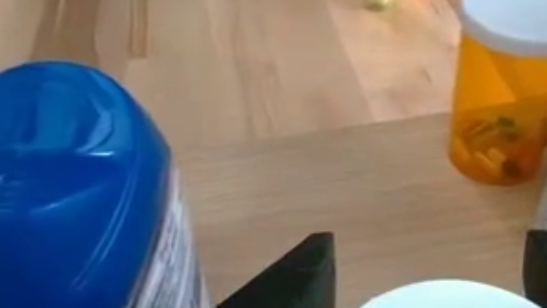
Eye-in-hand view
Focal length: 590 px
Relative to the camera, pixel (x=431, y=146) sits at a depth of 236 millimeters.
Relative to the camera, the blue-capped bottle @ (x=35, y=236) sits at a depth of 96 millimeters.
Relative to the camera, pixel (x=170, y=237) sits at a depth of 126 millimeters.
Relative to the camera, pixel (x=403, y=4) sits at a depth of 419 millimeters.
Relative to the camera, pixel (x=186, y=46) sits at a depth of 391 millimeters.
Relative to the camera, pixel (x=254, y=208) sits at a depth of 221 millimeters.
